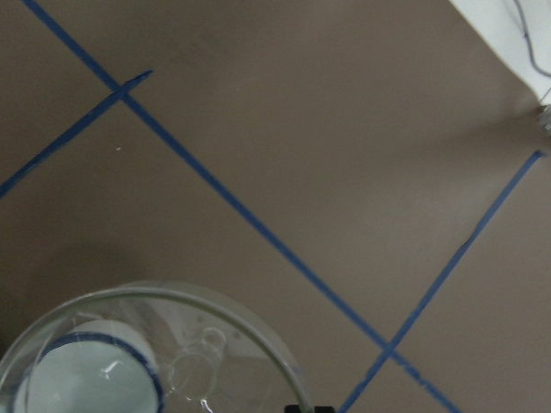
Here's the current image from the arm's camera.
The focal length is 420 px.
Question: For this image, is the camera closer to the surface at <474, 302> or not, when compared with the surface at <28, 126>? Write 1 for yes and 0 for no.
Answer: 0

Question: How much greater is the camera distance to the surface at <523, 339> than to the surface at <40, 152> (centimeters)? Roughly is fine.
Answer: 11 cm

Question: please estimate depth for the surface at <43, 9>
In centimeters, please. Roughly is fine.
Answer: 42 cm

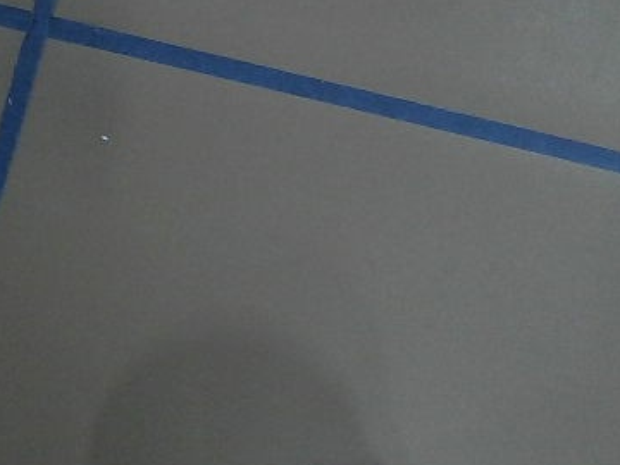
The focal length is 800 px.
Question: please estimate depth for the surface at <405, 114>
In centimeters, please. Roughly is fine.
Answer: 36 cm

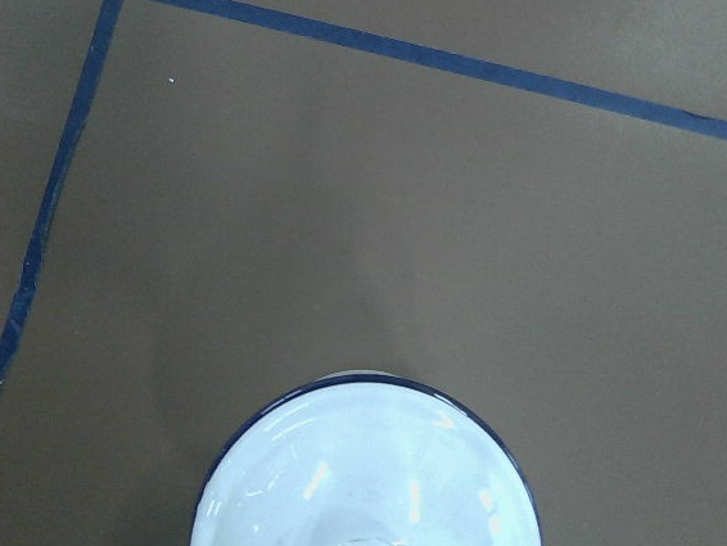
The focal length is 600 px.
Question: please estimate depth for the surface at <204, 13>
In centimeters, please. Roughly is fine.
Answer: 30 cm

